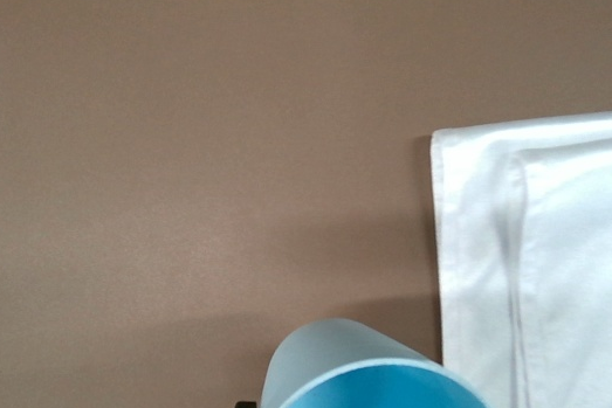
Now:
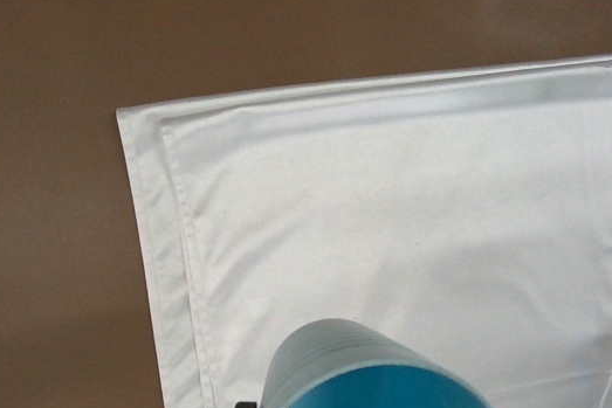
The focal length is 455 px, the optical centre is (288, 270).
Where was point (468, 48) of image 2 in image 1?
out of view
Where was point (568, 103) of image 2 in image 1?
out of view
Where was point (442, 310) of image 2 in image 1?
out of view
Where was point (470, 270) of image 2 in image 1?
out of view
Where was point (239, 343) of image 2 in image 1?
out of view
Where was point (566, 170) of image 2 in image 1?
out of view
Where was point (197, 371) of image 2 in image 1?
out of view
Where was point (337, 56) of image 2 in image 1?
out of view
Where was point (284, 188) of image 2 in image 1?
out of view
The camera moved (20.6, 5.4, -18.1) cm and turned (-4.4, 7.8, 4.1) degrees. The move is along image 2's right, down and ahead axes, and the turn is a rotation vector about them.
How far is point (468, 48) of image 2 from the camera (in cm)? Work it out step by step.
Match in image 1: out of view, so can't triangulate
Depth by eye ≈ 46.3 cm
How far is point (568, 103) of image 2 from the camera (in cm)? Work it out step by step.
Match in image 1: out of view, so can't triangulate
Depth by eye ≈ 47.6 cm
